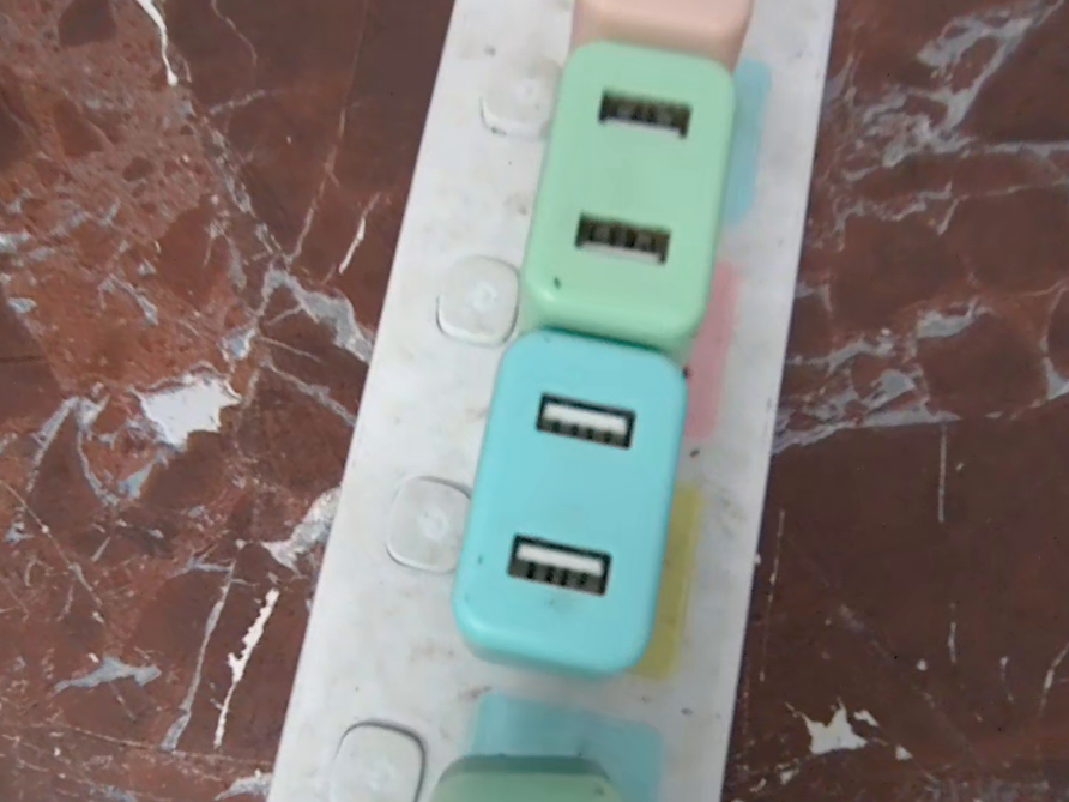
- To drag the white power strip across to the teal socket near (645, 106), does it go up or down in the image?
- Up.
- To reach the white power strip, which way would the teal socket need to slide across the image, right or left?
- Left.
- In terms of width, is the teal socket larger than 0.4 inches?
- Yes.
